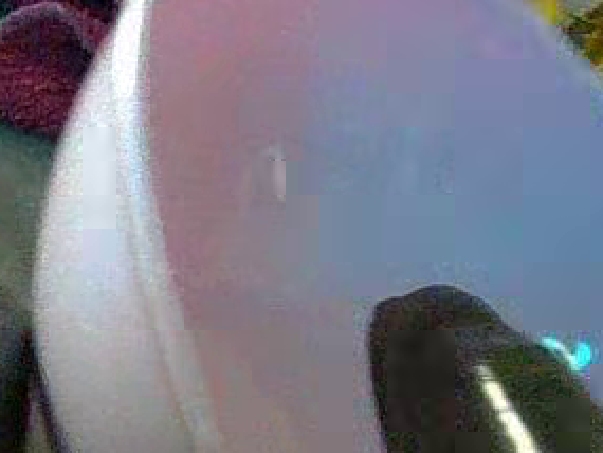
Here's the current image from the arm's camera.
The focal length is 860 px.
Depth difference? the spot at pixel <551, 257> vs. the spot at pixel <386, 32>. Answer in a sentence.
The distance from the camera to the spot at pixel <551, 257> exceeds that to the spot at pixel <386, 32> by 2.5 centimeters.

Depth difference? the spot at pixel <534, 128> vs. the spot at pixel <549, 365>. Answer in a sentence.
The distance from the camera to the spot at pixel <534, 128> exceeds that to the spot at pixel <549, 365> by 9.4 centimeters.

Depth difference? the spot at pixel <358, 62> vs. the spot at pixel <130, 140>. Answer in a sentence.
The distance from the camera to the spot at pixel <358, 62> exceeds that to the spot at pixel <130, 140> by 8.4 centimeters.

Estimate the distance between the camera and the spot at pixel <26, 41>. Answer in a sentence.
The range from the camera to the spot at pixel <26, 41> is 17.5 centimeters.

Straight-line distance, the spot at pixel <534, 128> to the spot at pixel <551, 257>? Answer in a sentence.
Going straight from the spot at pixel <534, 128> to the spot at pixel <551, 257> covers 2.7 centimeters.

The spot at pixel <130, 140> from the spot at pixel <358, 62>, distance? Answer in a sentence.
In the real scene, the spot at pixel <130, 140> and the spot at pixel <358, 62> are separated by 9.0 centimeters, point to point.

